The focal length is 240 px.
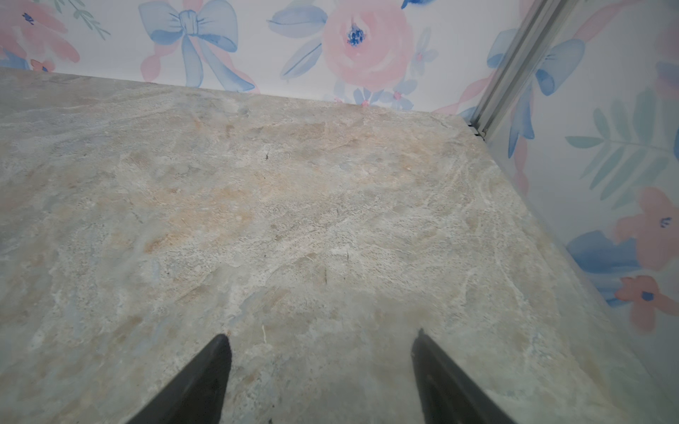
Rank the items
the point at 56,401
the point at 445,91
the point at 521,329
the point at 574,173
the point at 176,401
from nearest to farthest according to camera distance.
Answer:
the point at 176,401 → the point at 56,401 → the point at 521,329 → the point at 574,173 → the point at 445,91

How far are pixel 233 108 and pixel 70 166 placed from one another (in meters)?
0.199

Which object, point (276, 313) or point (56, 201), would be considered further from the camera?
point (56, 201)

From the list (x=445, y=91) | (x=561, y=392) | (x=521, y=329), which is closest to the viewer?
(x=561, y=392)

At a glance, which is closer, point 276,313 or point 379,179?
point 276,313

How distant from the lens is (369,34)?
1.206 feet

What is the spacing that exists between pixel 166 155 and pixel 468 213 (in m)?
0.346

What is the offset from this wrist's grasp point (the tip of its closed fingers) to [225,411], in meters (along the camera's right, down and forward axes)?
(-0.054, 0.057, 0.042)

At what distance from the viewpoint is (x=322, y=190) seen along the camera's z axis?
261 millimetres

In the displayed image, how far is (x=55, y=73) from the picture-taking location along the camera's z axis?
0.406m

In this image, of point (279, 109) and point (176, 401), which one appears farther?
point (279, 109)

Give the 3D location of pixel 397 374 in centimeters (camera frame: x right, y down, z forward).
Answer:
(5.0, 10.0, 15.7)

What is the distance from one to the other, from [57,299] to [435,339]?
0.269 meters

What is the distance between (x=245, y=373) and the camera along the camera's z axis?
14.9 cm

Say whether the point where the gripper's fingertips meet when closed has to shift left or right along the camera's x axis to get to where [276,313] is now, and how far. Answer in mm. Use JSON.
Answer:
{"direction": "left", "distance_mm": 32}

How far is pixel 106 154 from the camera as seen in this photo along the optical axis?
26.9 cm

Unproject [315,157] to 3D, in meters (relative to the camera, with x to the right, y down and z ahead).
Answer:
(-0.007, -0.064, 0.299)

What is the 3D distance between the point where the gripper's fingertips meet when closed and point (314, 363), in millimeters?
75

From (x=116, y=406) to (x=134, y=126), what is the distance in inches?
11.75

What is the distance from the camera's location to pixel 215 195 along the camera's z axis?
0.242 metres

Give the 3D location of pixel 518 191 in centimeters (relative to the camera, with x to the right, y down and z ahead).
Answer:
(24.6, -2.4, 29.5)

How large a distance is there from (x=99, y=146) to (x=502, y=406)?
1.429 ft

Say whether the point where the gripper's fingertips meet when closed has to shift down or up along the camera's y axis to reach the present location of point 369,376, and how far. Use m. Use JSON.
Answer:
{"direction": "down", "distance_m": 0.049}

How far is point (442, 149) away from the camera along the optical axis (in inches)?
13.36

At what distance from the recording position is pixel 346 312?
17.9 centimetres

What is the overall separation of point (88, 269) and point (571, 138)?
0.525 m

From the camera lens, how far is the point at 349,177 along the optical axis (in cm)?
28.0
